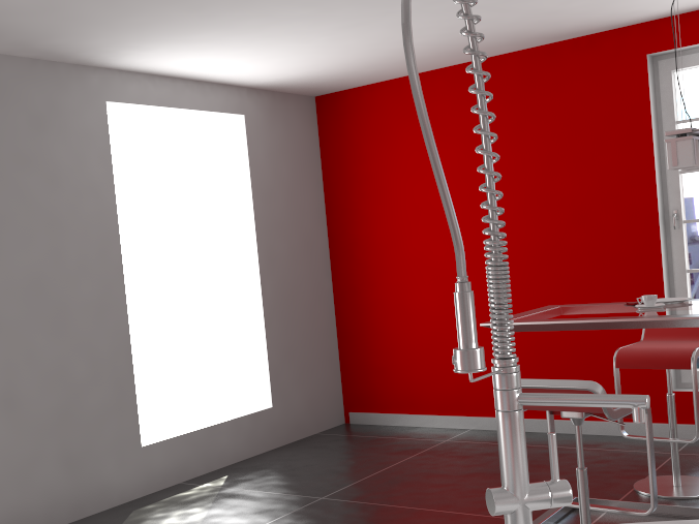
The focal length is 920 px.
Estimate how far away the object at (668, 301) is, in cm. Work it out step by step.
Opposite edges: (638, 300), (692, 299)
Physical span ≈ 24.5 cm
Span in pixels = √((692 − 638)² + (300 − 299)²) = 54 px
Distance = focal length × physical span ÷ span in pixels = 920 × 24.5 ÷ 54 = 417.4 cm
